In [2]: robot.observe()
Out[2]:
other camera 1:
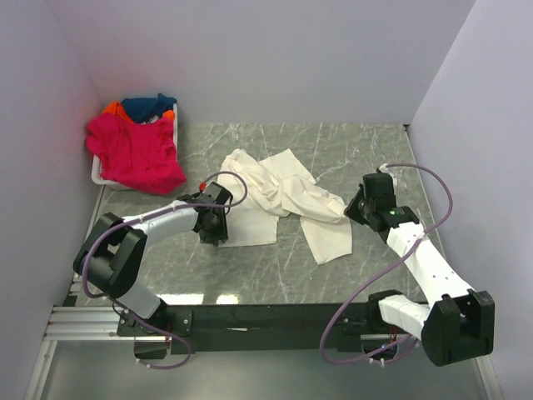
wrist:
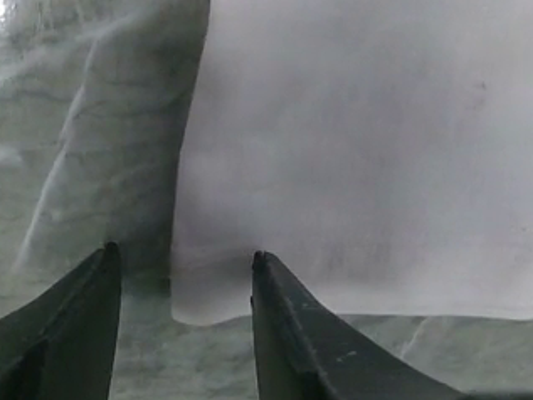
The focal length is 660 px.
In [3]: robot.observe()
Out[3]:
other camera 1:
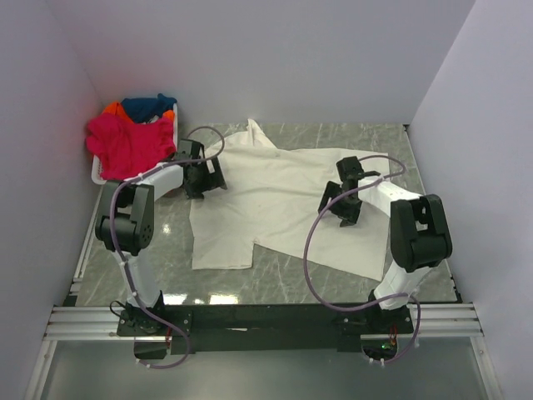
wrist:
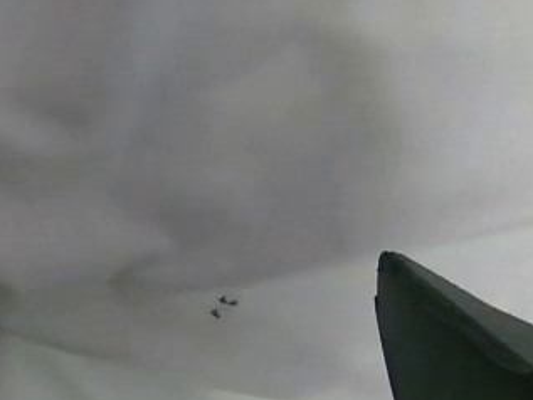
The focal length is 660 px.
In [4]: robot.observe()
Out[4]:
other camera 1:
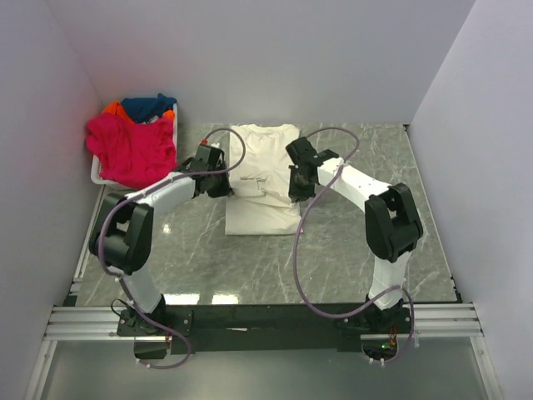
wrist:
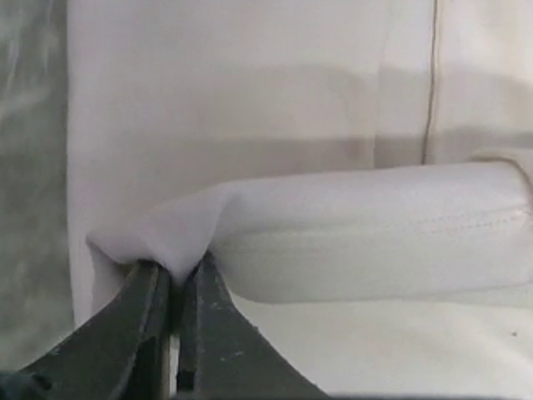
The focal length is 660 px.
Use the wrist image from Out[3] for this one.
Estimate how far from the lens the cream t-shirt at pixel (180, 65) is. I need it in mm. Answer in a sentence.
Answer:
The range from the camera to the cream t-shirt at pixel (180, 65) is 145 millimeters.
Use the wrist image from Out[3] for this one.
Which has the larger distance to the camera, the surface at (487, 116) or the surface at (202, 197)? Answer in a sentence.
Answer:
Of the pair the surface at (487, 116) and the surface at (202, 197), the one farther out is the surface at (487, 116).
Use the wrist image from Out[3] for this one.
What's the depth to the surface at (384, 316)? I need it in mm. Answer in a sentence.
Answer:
The camera is separated from the surface at (384, 316) by 145 millimeters.
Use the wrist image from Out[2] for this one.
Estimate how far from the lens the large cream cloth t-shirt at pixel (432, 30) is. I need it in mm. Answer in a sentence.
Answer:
The large cream cloth t-shirt at pixel (432, 30) appears at a camera distance of 131 millimeters.
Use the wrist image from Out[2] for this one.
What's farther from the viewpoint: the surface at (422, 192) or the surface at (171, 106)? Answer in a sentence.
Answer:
Between the surface at (422, 192) and the surface at (171, 106), the one lying at greater depth is the surface at (422, 192).
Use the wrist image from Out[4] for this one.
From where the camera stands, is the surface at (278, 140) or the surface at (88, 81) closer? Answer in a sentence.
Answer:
Comparing the surface at (278, 140) with the surface at (88, 81), the nearer to the camera is the surface at (88, 81).
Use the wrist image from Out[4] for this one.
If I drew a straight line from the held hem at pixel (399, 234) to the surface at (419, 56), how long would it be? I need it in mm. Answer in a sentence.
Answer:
Between the held hem at pixel (399, 234) and the surface at (419, 56), the distance is 79 millimeters.
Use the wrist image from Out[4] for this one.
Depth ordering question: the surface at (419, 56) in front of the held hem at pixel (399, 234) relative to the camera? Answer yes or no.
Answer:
No
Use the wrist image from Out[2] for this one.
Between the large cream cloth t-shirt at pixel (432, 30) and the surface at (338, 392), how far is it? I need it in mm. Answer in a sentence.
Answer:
The vector from the surface at (338, 392) to the large cream cloth t-shirt at pixel (432, 30) has a length of 83 millimeters.
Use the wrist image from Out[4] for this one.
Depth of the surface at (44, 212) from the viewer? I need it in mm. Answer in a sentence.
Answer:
The depth of the surface at (44, 212) is 189 millimeters.
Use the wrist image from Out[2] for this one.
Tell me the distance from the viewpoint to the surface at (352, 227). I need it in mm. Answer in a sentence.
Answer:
The scene depth at the surface at (352, 227) is 155 millimeters.
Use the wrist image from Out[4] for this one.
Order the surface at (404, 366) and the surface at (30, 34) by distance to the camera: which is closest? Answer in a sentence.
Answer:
Between the surface at (404, 366) and the surface at (30, 34), the lens is nearest to the surface at (30, 34).
